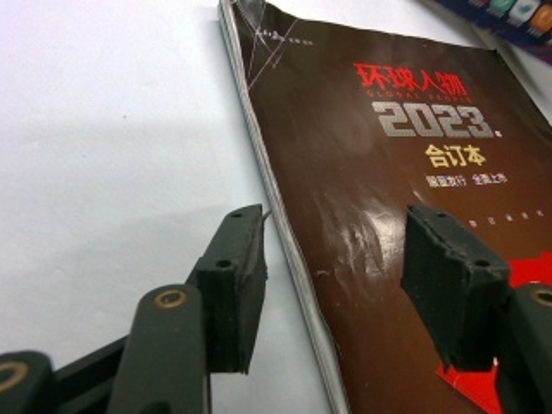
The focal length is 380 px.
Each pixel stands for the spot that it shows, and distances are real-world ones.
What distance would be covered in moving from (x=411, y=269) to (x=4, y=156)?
0.13 metres

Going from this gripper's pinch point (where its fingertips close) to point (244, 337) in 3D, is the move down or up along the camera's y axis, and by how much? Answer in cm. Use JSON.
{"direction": "down", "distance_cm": 1.8}

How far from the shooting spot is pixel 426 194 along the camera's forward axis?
0.544ft

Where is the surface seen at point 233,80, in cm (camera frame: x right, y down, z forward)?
(-1.9, -5.8, 17.2)

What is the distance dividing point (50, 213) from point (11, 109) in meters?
0.04

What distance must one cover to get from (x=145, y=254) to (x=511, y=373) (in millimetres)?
102

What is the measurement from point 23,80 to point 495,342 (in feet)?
0.55

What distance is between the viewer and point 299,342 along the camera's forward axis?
4.71 inches

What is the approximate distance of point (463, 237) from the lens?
7.8 cm

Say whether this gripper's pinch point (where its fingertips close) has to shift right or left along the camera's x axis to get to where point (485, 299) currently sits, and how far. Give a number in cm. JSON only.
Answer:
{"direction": "right", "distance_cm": 2.0}

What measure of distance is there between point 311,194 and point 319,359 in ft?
0.20

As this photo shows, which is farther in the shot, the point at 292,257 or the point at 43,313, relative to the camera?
the point at 292,257

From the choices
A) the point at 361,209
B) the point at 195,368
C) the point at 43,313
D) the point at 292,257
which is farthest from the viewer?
the point at 361,209

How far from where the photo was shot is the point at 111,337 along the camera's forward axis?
0.11 m

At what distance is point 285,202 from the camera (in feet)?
0.46

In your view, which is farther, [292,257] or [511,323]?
[292,257]

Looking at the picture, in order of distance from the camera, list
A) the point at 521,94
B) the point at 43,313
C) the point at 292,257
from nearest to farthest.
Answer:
1. the point at 43,313
2. the point at 292,257
3. the point at 521,94

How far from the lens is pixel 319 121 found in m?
0.17

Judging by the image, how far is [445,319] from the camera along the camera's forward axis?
2.95 inches

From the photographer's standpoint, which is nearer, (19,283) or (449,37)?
(19,283)

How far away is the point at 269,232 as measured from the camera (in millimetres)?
138

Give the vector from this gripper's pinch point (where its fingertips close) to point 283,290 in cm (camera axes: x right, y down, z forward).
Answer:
(-1.6, 2.1, 1.5)

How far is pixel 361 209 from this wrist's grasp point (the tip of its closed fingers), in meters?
0.04

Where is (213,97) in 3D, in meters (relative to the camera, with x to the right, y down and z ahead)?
(-0.027, -0.047, 0.163)

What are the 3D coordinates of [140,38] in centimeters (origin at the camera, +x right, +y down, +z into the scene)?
(-5.9, -7.4, 16.8)

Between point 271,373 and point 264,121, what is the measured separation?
0.314ft

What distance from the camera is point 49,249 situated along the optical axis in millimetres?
114
